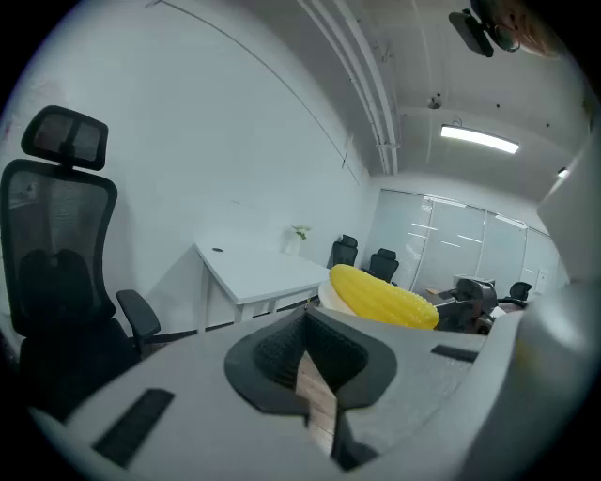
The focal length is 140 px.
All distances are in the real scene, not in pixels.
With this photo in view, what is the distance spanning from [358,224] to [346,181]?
117.9cm

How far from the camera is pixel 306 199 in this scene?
154.1cm

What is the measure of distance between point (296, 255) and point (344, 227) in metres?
1.43

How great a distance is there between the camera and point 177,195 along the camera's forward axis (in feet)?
2.13

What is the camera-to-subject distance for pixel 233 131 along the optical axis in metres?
0.77

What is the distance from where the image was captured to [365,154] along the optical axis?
2.61 metres

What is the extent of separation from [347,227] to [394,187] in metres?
1.57

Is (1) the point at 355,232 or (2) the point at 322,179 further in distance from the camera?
(1) the point at 355,232

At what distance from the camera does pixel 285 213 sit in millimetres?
1357

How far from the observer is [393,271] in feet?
8.00

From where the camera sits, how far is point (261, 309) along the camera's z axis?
1418mm

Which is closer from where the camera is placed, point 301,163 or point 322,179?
point 301,163

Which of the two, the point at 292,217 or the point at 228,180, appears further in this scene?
the point at 292,217

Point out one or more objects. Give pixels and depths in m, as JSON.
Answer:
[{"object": "white bench", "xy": [264, 273], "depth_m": 0.685}, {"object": "white wall", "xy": [208, 142], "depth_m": 0.679}]

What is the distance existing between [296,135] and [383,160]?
7.280ft

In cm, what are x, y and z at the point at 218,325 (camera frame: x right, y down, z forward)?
(-73.4, 75.7, 103.1)

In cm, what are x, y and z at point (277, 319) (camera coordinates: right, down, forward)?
(-1.7, 5.5, 8.9)

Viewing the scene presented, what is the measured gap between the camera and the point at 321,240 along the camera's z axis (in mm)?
2012
